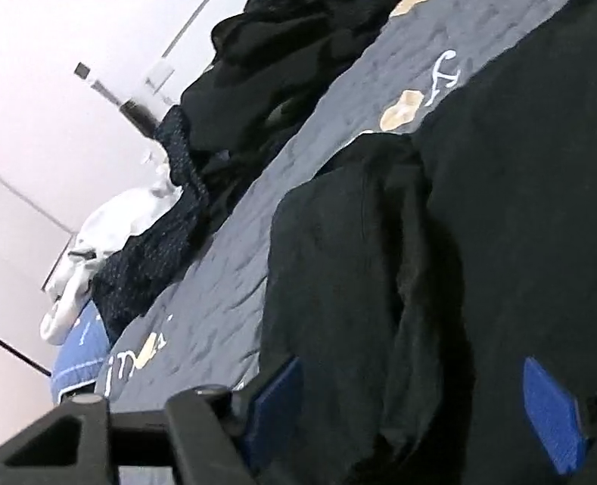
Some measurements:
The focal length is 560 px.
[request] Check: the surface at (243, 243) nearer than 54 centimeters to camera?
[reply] no
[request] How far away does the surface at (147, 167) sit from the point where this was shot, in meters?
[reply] Looking through the camera, the surface at (147, 167) is about 2.341 meters away.
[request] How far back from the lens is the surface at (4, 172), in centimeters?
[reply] The camera is separated from the surface at (4, 172) by 250.1 centimeters.
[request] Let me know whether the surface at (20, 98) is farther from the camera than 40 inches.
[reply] yes
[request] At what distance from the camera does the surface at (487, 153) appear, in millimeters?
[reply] The distance from the camera to the surface at (487, 153) is 346 millimeters.
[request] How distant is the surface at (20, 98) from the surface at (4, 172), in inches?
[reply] The estimated distance from the surface at (20, 98) to the surface at (4, 172) is 17.1 inches.
